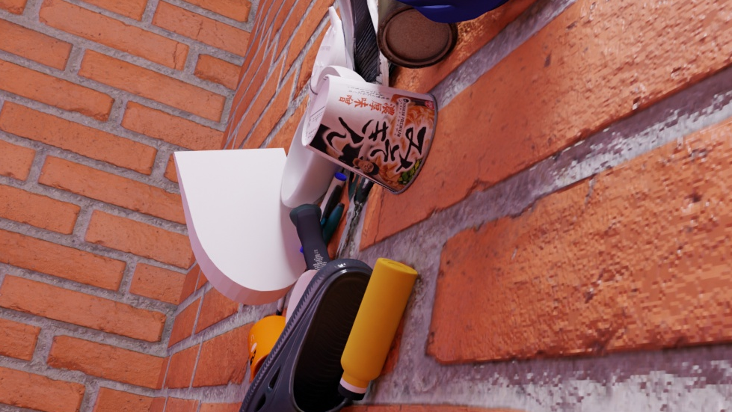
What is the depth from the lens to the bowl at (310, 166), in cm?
107.6
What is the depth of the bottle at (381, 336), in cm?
69.6
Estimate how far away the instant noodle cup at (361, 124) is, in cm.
79.1
